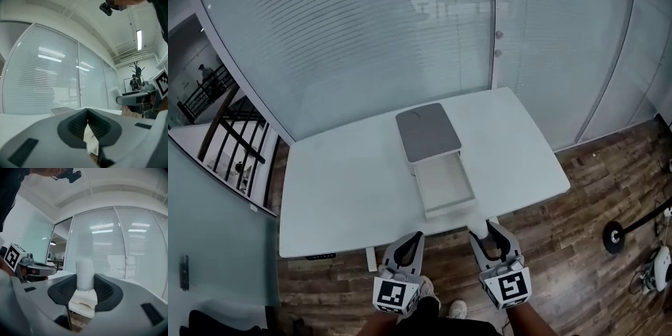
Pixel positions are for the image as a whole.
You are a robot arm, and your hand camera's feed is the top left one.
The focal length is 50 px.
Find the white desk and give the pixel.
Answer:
(16, 119)

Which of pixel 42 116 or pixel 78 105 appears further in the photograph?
pixel 78 105

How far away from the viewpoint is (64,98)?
0.73 m

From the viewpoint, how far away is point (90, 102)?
1.03 m

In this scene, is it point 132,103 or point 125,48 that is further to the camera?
point 125,48

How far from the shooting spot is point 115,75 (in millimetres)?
2648

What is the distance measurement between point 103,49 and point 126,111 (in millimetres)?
3079

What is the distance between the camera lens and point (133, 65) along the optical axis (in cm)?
236.2

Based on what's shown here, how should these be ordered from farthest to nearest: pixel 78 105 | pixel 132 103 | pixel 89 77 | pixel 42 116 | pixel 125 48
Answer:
pixel 125 48, pixel 89 77, pixel 78 105, pixel 42 116, pixel 132 103

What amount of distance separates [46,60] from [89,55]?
3.536ft

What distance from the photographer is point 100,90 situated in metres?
1.36

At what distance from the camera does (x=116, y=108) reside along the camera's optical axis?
1971mm

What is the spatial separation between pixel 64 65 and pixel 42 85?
1.471 ft

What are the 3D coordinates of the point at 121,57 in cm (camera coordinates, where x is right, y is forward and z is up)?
(217.7, 246.3, 152.8)

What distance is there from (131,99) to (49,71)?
0.84 m

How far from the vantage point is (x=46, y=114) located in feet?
1.72

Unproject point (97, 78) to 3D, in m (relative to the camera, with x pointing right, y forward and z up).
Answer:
(0.347, 1.344, 0.137)

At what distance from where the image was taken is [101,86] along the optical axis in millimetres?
1420
